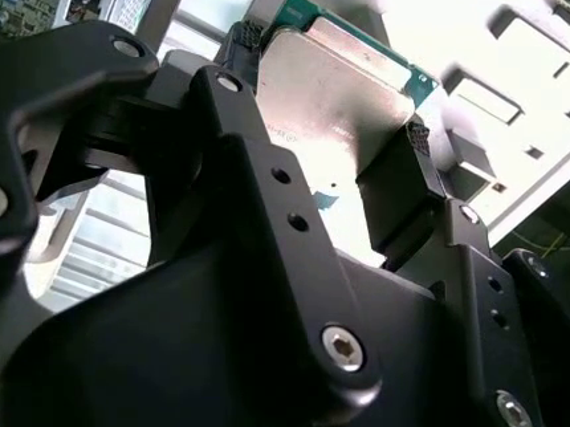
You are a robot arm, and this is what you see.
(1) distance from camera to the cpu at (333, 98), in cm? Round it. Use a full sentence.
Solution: Measured from the camera, the cpu at (333, 98) is 14 cm away.
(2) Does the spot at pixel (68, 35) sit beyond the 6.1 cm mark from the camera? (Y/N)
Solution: Y
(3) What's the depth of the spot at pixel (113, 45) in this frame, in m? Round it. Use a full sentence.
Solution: The camera is separated from the spot at pixel (113, 45) by 0.10 m.
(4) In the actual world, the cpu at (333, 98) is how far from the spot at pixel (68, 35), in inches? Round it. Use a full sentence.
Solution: The direct distance between the cpu at (333, 98) and the spot at pixel (68, 35) works out to 3 in.
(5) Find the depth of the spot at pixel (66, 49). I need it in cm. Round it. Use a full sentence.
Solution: The depth of the spot at pixel (66, 49) is 10 cm.
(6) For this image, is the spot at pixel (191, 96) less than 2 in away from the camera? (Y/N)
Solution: N
